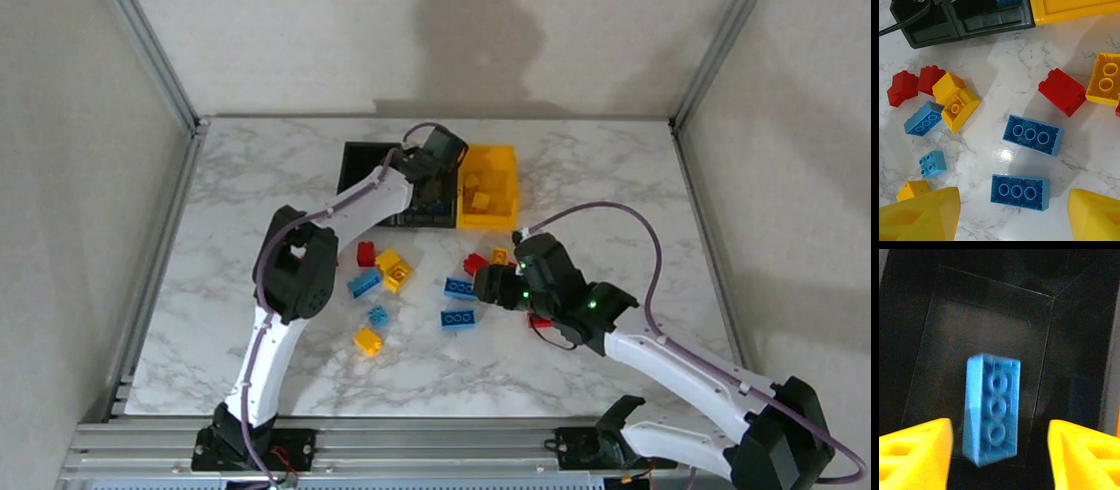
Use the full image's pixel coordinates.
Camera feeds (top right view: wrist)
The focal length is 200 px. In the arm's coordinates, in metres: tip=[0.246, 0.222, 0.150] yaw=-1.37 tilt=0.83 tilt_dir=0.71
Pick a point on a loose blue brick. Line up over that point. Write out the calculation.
Loose blue brick: at (1019, 192)
Spot straight below the gripper: (1075, 186)
Offset right in the image ~ -0.057 m
Offset up in the image ~ -0.006 m
Image right, in the arm's axes = (cos(yaw), sin(yaw)) = (cos(-1.37), sin(-1.37)) = (0.199, -0.980)
Image up, in the arm's axes = (-sin(yaw), cos(yaw)) = (0.980, 0.199)
Move = offset right * image right + offset up * image up = -0.057 * (0.199, -0.980) + (-0.006) * (0.980, 0.199) = (-0.017, 0.055) m
New position = tip + move = (0.246, 0.222) + (-0.017, 0.055) = (0.229, 0.277) m
Length of the move = sqrt((-0.017)**2 + 0.055**2) = 0.058 m
Lined up before moving (within 0.02 m)? 0.058 >= 0.02, so no
